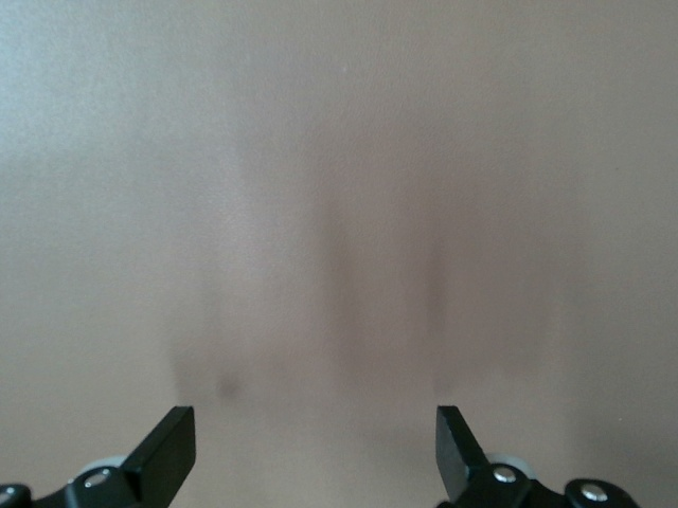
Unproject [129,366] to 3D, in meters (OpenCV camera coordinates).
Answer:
(-0.089, 0.045, 0.171)

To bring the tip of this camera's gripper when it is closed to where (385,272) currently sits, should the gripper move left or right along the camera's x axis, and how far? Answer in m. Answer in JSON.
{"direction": "right", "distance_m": 0.028}

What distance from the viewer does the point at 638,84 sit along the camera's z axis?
6.25 inches

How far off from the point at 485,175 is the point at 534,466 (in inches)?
5.06

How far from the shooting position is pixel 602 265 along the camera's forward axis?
0.552ft

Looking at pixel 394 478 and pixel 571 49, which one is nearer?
pixel 571 49

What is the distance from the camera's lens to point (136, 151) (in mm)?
159

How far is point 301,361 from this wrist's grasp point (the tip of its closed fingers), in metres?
0.02

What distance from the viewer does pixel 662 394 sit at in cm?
17.5

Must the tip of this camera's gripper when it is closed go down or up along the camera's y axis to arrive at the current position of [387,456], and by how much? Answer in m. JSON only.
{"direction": "down", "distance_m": 0.024}

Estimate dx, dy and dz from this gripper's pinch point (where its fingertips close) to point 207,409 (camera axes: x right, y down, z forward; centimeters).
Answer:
(-4.7, 0.2, 0.9)

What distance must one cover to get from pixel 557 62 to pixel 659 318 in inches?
4.46

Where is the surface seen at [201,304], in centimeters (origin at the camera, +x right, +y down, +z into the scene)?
(-5.7, 1.9, 16.8)

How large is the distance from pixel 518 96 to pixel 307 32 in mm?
85

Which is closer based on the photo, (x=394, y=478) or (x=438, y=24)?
(x=438, y=24)

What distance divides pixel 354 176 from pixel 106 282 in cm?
10.9

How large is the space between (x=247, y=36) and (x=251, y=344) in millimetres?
121

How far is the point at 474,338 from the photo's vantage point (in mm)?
171

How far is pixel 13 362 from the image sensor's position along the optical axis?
0.17 metres

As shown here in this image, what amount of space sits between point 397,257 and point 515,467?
85 millimetres

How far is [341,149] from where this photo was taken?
16.0cm

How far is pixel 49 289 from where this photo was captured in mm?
166

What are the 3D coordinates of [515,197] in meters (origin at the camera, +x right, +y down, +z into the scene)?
(0.070, -0.025, 0.164)

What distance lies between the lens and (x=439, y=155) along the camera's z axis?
162 millimetres
